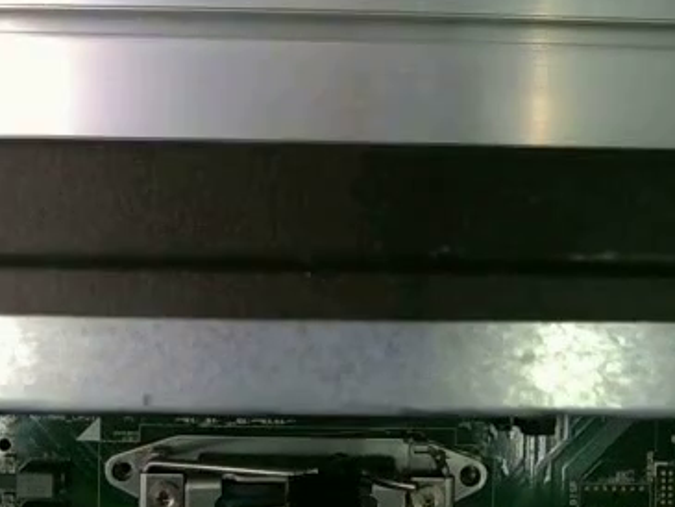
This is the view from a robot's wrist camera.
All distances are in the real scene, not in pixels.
### The point at (287, 435) and the point at (184, 309): distance? Answer in a sentence.
I get 158 millimeters.

### How far away from the viewer does the point at (511, 97) sit? Tell me briefly.
Estimated at 230 millimeters.

### Tell me how far it is between the point at (272, 69) and the point at (566, 19). Tell me briefly.
approx 93 millimeters

### Estimate how far from the lens the point at (282, 374) is. Tell me briefly.
Roughly 51 millimeters.

### Distance from camera to the point at (287, 435): does it exceed 80 millimeters? Return a boolean.
True

